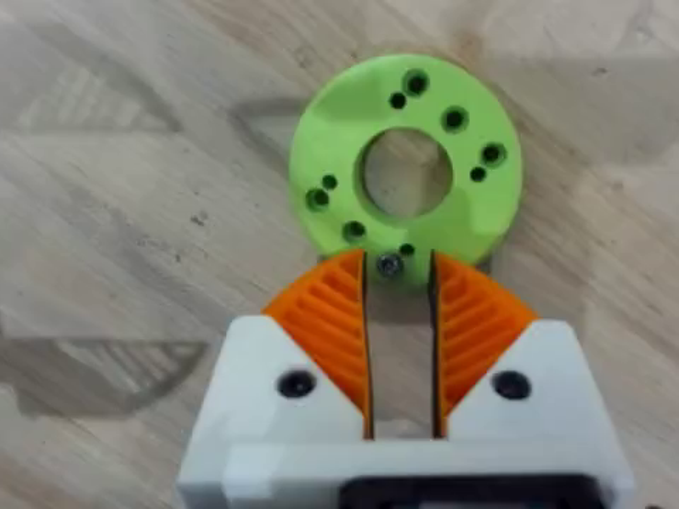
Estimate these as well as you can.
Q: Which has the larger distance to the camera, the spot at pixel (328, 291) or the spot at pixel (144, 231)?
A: The spot at pixel (144, 231)
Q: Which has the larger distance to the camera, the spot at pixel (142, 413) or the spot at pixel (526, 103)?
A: The spot at pixel (142, 413)
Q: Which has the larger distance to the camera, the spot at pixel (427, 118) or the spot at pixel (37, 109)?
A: The spot at pixel (37, 109)
